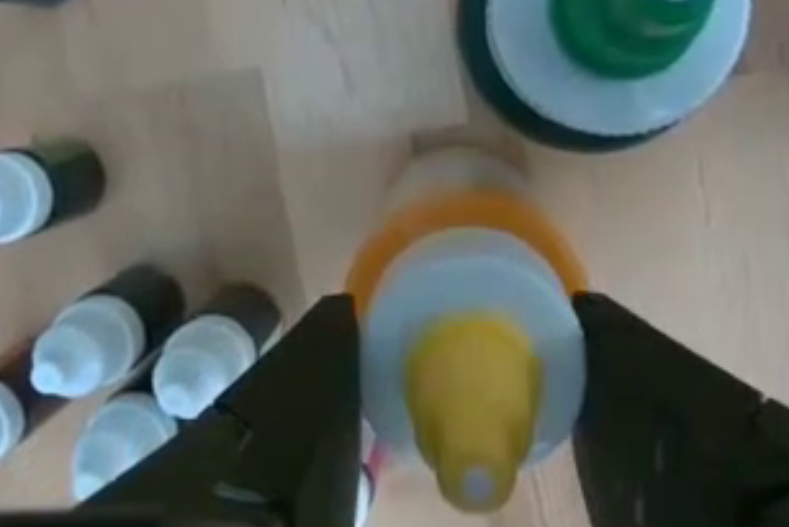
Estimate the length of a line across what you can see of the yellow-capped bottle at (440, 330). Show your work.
True size ≈ 2.5 cm
Endpoints: (363, 330), (579, 330)
Size in the image = 579 − 363 = 216 px
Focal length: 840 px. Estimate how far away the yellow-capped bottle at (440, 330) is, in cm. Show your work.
Distance from the camera = focal length × true size ÷ size in the image = 840 × 2.5 ÷ 216 = 9.7 cm
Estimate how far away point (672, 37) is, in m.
0.080
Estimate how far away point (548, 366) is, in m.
0.094
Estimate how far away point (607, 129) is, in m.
0.089
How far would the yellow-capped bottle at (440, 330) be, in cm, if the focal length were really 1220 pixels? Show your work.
Distance from the camera = focal length × true size ÷ size in the image = 1220 × 2.5 ÷ 216 = 14.1 cm
